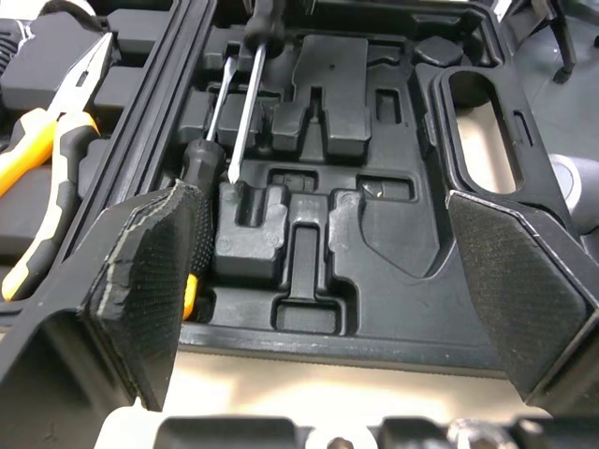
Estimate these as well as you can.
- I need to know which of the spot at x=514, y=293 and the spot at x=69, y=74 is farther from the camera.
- The spot at x=69, y=74
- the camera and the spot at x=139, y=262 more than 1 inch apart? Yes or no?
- Yes
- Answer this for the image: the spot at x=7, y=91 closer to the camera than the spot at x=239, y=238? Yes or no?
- No
